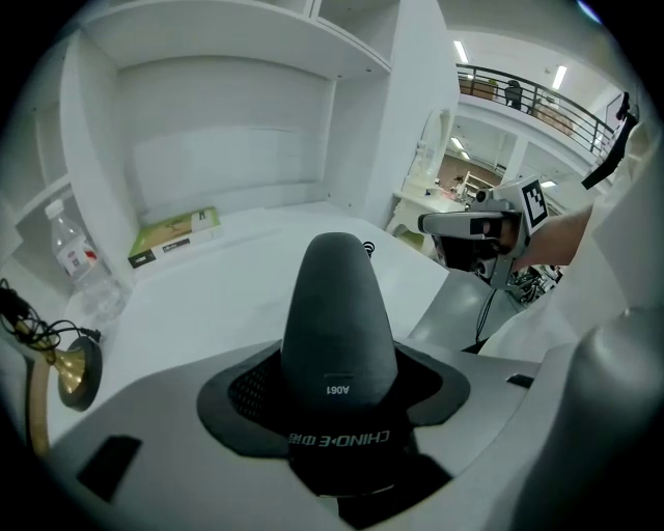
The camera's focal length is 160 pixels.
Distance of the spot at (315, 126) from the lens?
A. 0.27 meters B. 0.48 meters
B.
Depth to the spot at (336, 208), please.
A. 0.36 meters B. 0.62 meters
B.
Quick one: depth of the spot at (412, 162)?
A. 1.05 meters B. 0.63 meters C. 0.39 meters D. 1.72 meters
A.
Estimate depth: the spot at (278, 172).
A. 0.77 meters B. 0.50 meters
B.
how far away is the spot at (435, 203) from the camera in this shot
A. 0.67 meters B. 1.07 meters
B.
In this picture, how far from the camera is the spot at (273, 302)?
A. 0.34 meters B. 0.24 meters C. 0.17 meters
B.
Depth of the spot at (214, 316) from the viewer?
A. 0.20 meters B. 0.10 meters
A.
